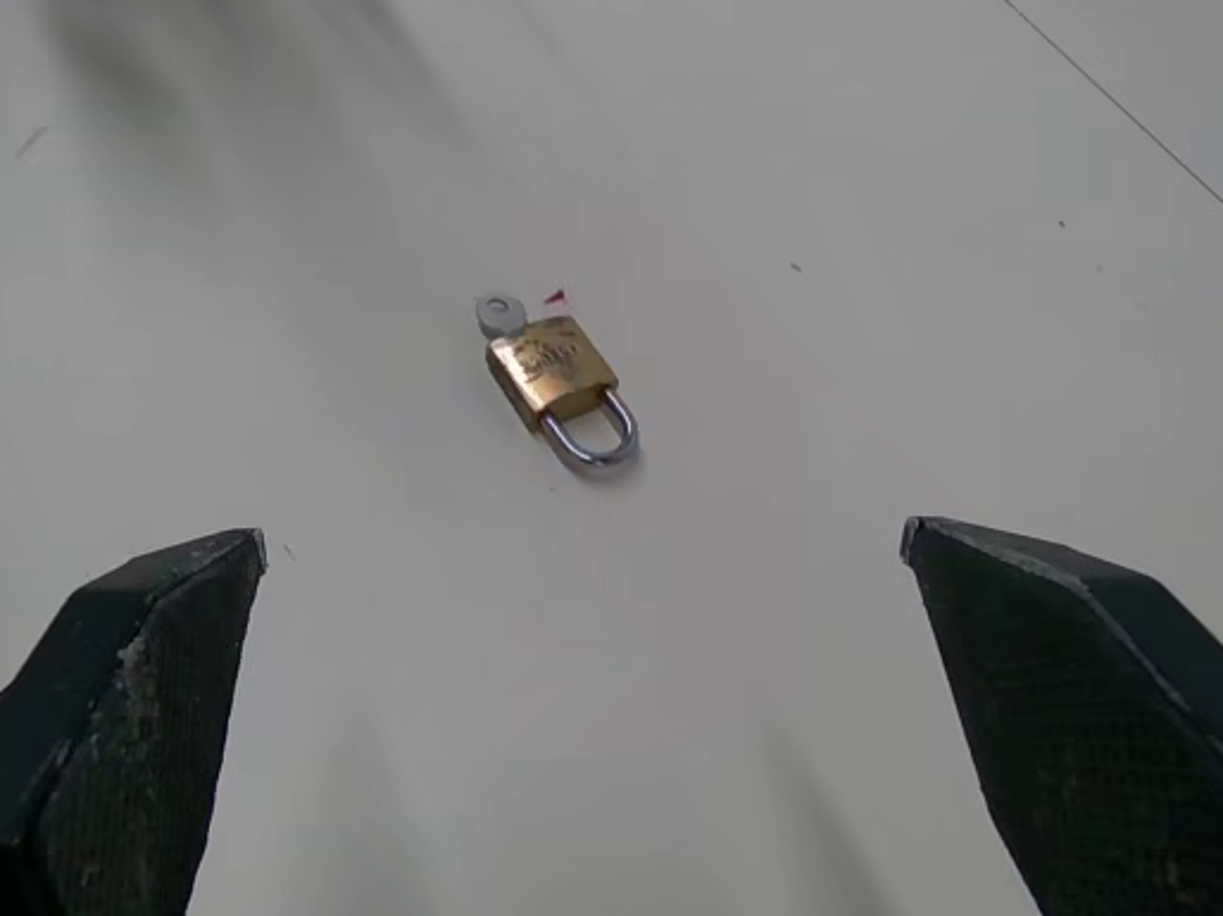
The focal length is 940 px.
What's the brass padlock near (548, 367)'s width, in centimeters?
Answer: Probably around 2.4 cm.
